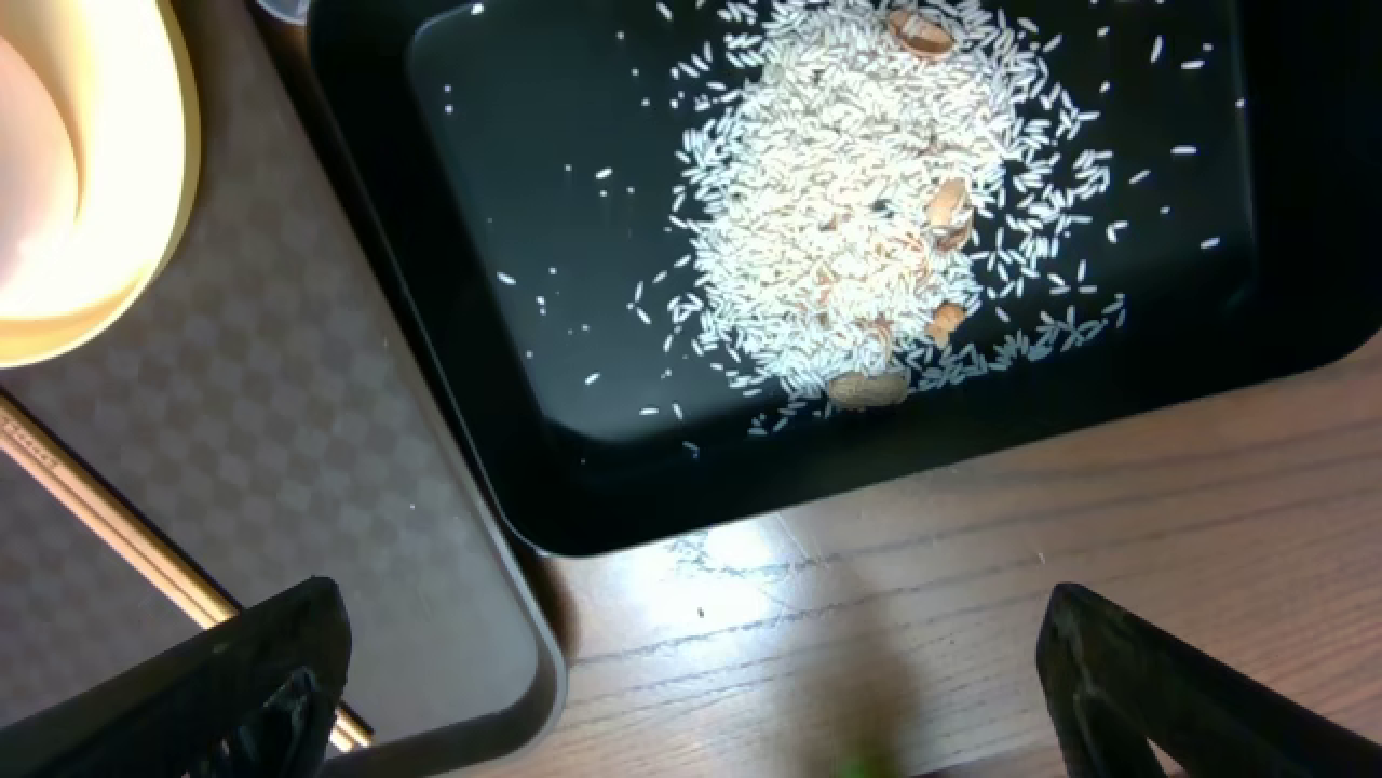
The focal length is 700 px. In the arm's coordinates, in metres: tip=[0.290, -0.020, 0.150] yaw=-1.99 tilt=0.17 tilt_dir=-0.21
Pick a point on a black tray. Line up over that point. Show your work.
Black tray: pixel (1255, 310)
Going straight down, the gripper lands at: (702, 364)
Offset right in the image ≈ 0.186 m
Offset up in the image ≈ 0.024 m
Image right, in the arm's axes = (cos(yaw), sin(yaw)) = (cos(-1.99), sin(-1.99)) = (-0.407, -0.913)
Image up, in the arm's axes = (-sin(yaw), cos(yaw)) = (0.913, -0.407)
Move = offset right · image right + offset up · image up = 0.186 · (-0.407, -0.913) + 0.024 · (0.913, -0.407) = (-0.054, -0.180) m
New position = tip + move = (0.290, -0.020) + (-0.054, -0.180) = (0.236, -0.200) m
Distance to move = √((-0.054)² + (-0.180)²) = 0.188 m
Lined up before the move (within 0.02 m)? 0.188 ≥ 0.02, so no
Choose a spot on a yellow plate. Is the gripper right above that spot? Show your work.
Yellow plate: pixel (102, 46)
Going straight down, the gripper lands at: (702, 364)
Offset right in the image ≈ -0.196 m
Offset up in the image ≈ 0.104 m
Image right, in the arm's axes = (cos(yaw), sin(yaw)) = (cos(-1.99), sin(-1.99)) = (-0.407, -0.913)
Image up, in the arm's axes = (-sin(yaw), cos(yaw)) = (0.913, -0.407)
Move = offset right · image right + offset up · image up = -0.196 · (-0.407, -0.913) + 0.104 · (0.913, -0.407) = (0.175, 0.137) m
New position = tip + move = (0.290, -0.020) + (0.175, 0.137) = (0.465, 0.117) m
Distance to move = √(0.175² + 0.137²) = 0.222 m
Lined up (within 0.02 m)? 0.222 ≥ 0.02, so no
